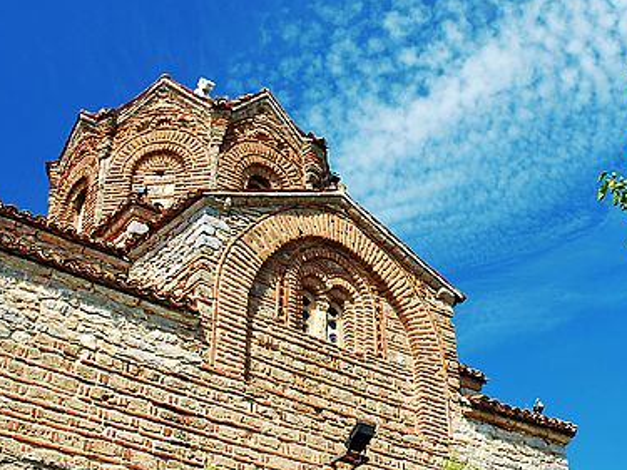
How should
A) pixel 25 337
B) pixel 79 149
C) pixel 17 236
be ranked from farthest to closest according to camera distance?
1. pixel 79 149
2. pixel 17 236
3. pixel 25 337

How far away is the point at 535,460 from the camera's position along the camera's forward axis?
16.4 m

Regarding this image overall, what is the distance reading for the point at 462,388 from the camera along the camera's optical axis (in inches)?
649

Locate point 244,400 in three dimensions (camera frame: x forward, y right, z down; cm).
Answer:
(1403, -89, 220)

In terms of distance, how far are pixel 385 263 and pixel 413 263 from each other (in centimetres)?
57

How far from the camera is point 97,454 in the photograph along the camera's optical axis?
490 inches

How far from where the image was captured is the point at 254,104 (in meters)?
21.9

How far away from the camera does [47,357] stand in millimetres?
12645

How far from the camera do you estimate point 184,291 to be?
14598 mm

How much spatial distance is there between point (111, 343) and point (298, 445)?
2883mm

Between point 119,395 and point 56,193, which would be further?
point 56,193

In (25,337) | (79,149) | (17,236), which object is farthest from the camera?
(79,149)

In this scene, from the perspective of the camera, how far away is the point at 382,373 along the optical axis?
15641 mm

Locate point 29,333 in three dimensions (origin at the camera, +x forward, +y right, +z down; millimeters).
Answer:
(12624, -3302, 1155)

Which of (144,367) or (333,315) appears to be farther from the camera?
(333,315)

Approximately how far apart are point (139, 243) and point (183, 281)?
1.95 m

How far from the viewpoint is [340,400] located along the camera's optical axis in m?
15.0

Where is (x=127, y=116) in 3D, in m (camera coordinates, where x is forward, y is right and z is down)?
(21.82, -3.76, -2.43)

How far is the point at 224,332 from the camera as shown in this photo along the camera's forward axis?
14284mm

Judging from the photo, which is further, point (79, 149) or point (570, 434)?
point (79, 149)

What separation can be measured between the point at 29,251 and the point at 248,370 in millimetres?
3262

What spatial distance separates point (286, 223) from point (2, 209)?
4.04 m

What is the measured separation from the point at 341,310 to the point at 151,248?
10.0ft
